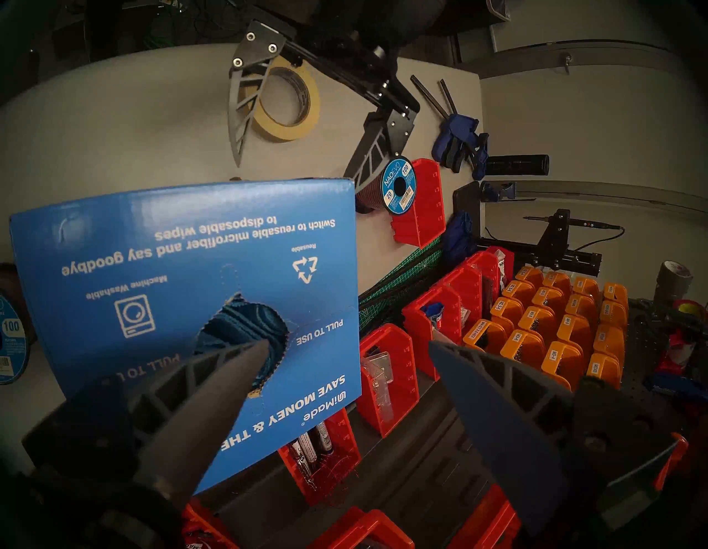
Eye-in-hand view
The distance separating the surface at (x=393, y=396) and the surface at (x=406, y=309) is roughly 16.2 cm.
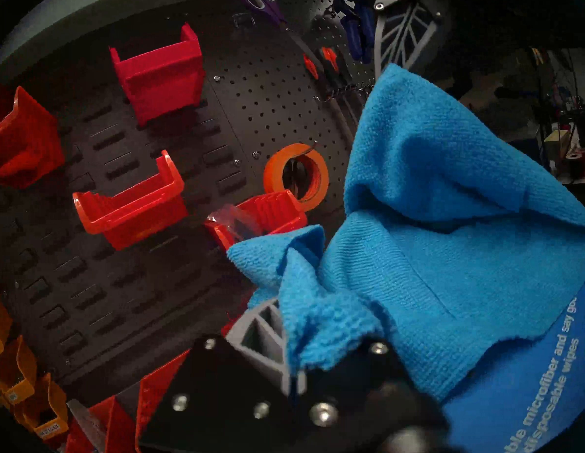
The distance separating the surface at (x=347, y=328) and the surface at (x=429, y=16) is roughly 20.2 cm.
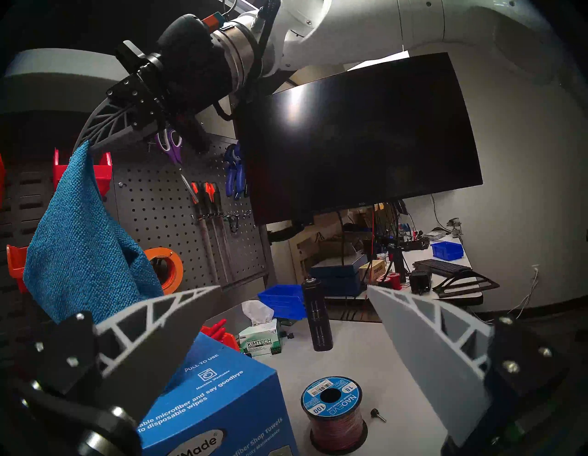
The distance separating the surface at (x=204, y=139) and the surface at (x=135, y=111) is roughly 6.9 cm.
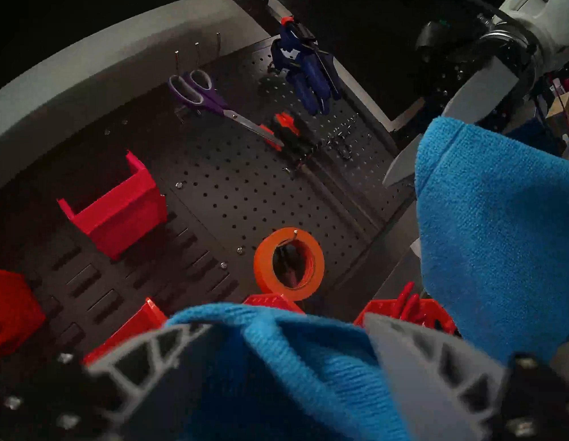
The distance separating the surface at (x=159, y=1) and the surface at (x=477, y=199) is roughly 70.9 cm.
